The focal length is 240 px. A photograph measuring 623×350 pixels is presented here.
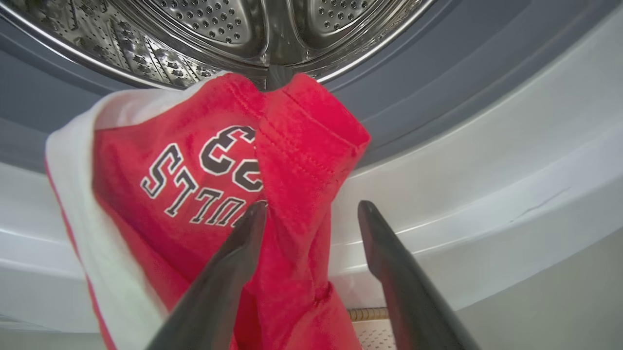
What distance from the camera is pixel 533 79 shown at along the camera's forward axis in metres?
0.081

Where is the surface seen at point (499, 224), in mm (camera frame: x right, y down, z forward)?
(101, 30, 125)

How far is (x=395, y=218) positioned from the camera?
14.2 centimetres

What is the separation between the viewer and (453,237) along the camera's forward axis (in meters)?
0.137

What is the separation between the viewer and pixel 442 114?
0.092m

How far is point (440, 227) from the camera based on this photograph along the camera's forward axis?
138 mm

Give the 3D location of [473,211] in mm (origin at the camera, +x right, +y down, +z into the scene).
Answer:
(89, 24, 128)

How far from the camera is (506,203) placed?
0.120m

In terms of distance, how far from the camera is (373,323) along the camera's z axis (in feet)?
0.831

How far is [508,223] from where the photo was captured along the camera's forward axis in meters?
0.123

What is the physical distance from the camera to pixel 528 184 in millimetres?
112

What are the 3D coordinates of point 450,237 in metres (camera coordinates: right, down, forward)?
(0.082, 0.040, 0.138)

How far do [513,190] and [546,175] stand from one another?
1.5 centimetres

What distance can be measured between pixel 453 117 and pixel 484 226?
0.244 ft
